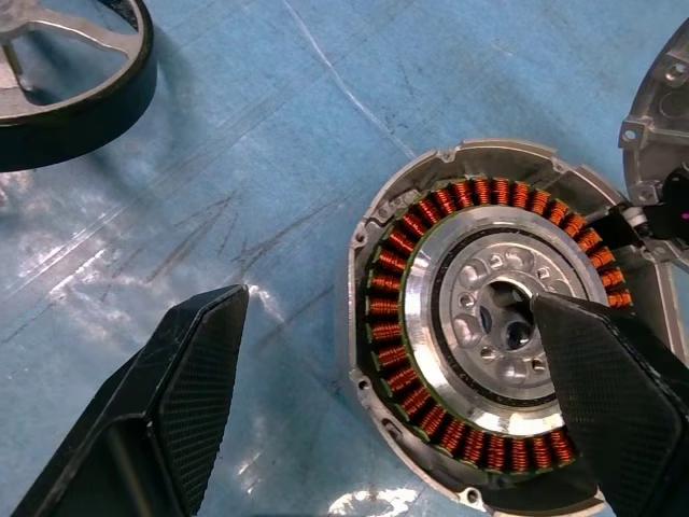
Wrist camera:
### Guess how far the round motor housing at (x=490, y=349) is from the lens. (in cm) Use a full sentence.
The z-distance from the camera to the round motor housing at (x=490, y=349) is 10.9 centimetres.

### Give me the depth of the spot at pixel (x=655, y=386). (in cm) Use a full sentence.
From the viewpoint of this photo, the spot at pixel (x=655, y=386) is 6.1 centimetres away.

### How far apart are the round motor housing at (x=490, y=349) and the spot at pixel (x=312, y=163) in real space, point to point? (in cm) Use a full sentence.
The round motor housing at (x=490, y=349) and the spot at pixel (x=312, y=163) sit about 8.2 centimetres from each other.

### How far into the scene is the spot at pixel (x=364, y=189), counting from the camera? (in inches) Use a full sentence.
The estimated depth of the spot at pixel (x=364, y=189) from the camera is 5.7 inches.

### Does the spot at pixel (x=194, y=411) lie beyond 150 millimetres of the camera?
no

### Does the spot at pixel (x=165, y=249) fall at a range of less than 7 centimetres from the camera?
no

